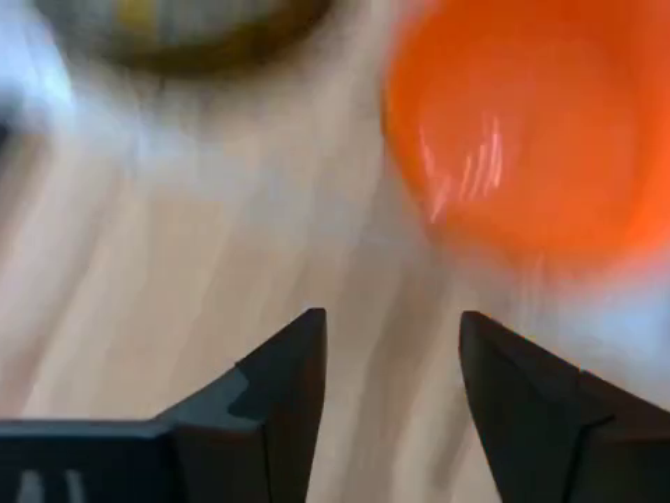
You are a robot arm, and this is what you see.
The spot at (563,477) or the spot at (108,199), farther from camera? Answer in a sentence. Of the spot at (563,477) and the spot at (108,199), the camera is farther from the spot at (108,199).
Depth estimate for the spot at (337,92), please. Report lengths in inches. Answer in a sentence. In camera coordinates, the spot at (337,92) has a depth of 14.9 inches.
What is the distance between the camera and the spot at (263,108) (inches)? Tell me briefly. The spot at (263,108) sits 14.8 inches from the camera.
In this picture, how far from the camera is the spot at (124,129) (inches)? Answer in a sentence. In camera coordinates, the spot at (124,129) has a depth of 14.7 inches.
Where along the depth axis is the spot at (48,122), counting from the camera (inches)? Answer in a sentence. The camera sees the spot at (48,122) at a depth of 14.7 inches.
